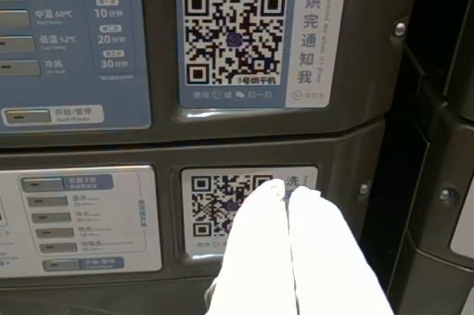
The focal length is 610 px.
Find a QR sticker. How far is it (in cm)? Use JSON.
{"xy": [236, 18], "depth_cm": 36.5}
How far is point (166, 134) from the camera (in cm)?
41.1
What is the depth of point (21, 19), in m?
0.347
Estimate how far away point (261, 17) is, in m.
0.365
